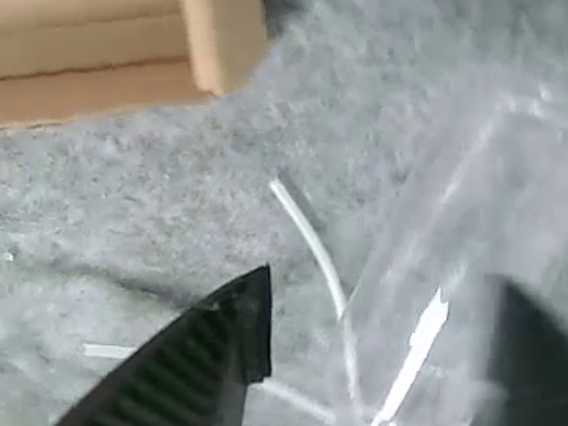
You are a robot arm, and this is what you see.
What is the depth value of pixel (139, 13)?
It's 182 millimetres away.
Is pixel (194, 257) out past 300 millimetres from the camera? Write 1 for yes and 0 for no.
0
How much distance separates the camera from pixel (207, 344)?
It's roughly 116 millimetres from the lens.
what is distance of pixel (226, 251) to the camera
I'd say 203 millimetres.
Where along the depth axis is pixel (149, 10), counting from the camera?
It's roughly 181 millimetres from the lens.
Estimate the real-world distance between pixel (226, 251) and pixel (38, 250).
It comes to 54 millimetres.
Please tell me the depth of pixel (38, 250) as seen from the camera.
Looks like 210 millimetres.
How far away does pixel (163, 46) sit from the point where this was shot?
It's 184 millimetres away.
